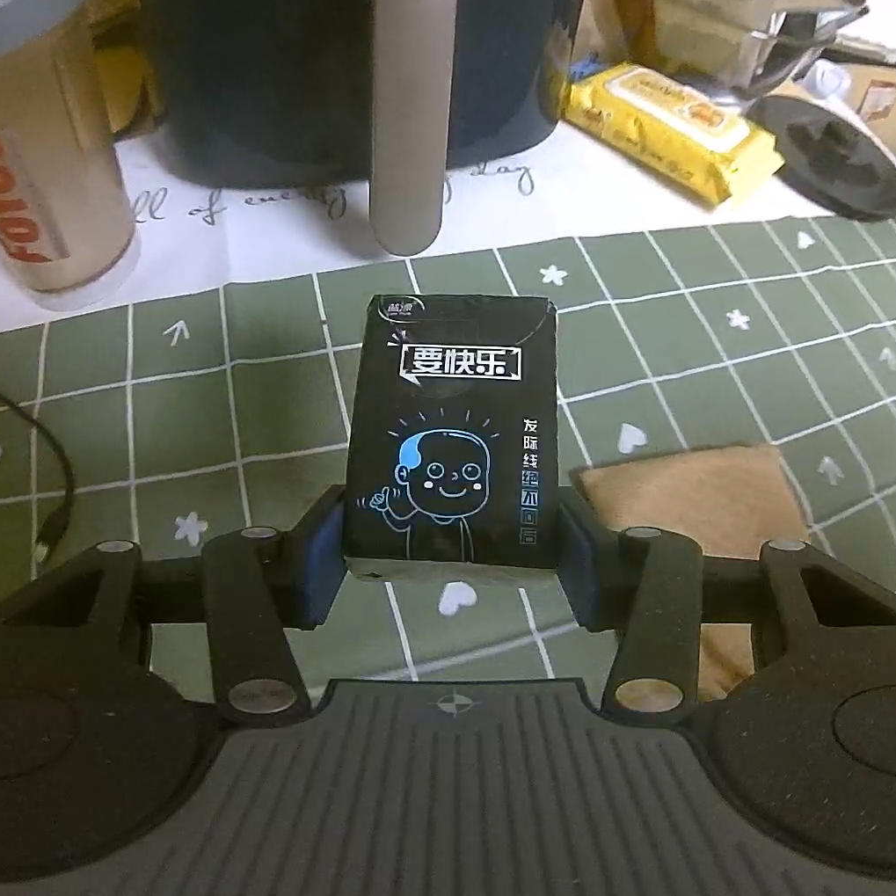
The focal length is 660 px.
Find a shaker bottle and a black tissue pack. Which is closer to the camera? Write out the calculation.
Shaker bottle: pixel (20, 119), depth ≈ 20.4 cm
Black tissue pack: pixel (455, 435), depth ≈ 14.5 cm
Compare the depths: 14.5 < 20.4
Answer: black tissue pack
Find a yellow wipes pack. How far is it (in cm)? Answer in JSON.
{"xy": [671, 132], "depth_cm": 38.4}
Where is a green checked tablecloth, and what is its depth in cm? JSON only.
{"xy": [855, 338], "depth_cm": 34.3}
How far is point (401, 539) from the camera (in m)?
0.13
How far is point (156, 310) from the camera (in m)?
0.30
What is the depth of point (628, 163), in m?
0.41
